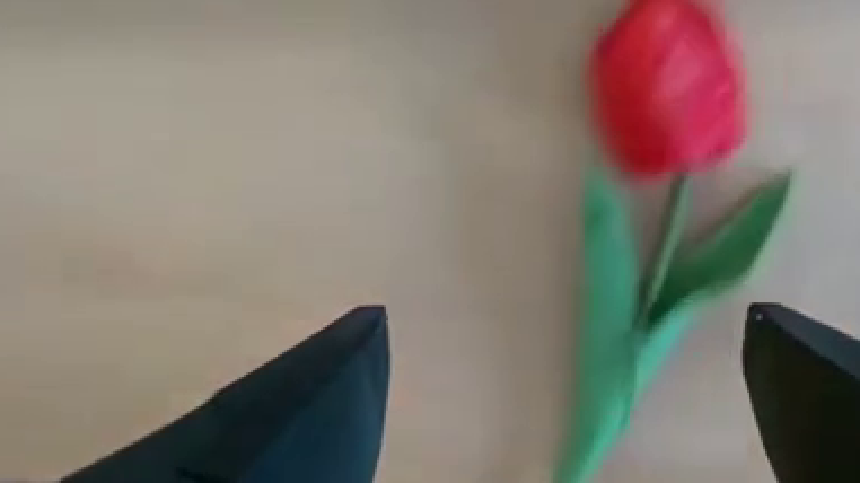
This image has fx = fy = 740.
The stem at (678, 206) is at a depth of 215 millimeters.
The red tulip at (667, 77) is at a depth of 192 millimeters.
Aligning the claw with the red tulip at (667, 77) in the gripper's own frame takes 35 millimeters to the right and 22 millimeters up.
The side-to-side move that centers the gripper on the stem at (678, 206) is 44 millimeters to the right.
